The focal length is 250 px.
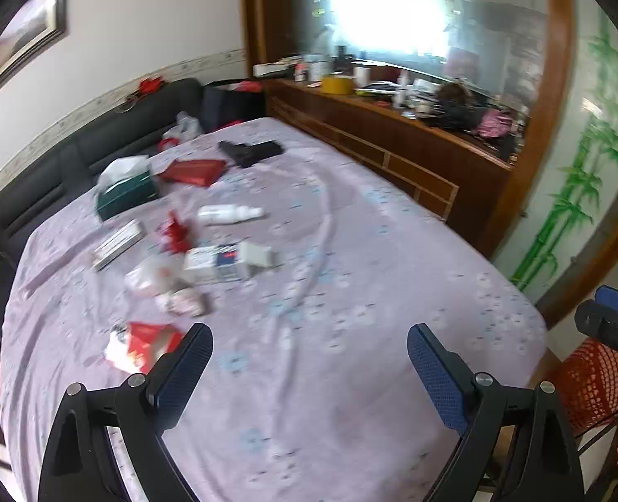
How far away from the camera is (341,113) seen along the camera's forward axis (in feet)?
2.157

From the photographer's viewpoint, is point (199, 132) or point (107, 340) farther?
point (199, 132)

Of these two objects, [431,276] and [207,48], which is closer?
[431,276]

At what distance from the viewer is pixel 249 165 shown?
1.657 feet

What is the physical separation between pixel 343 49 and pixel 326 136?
0.352 meters

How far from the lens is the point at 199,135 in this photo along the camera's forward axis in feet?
3.685

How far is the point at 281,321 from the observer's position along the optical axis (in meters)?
0.272

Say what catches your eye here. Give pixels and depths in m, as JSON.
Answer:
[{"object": "blue-and-white carton", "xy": [226, 263], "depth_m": 0.288}, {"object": "bed", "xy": [353, 352], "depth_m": 0.245}, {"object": "crumpled red-and-white wrapper", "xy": [141, 346], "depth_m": 0.216}, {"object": "pale wad", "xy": [180, 300], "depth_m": 0.261}, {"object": "white bottle", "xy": [230, 214], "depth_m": 0.368}]

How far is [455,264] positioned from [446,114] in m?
0.340

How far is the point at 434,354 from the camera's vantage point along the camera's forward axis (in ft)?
0.278

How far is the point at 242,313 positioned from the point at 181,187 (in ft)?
1.104

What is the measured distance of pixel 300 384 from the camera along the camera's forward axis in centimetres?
22.3

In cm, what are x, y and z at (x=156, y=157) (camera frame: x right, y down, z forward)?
(-43.4, -26.9, 59.5)

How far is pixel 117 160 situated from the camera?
0.390 m

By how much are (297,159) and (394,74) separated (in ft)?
1.705

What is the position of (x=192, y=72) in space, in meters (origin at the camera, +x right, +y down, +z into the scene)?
(-0.734, -1.134, 1.186)

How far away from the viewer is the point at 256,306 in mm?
285
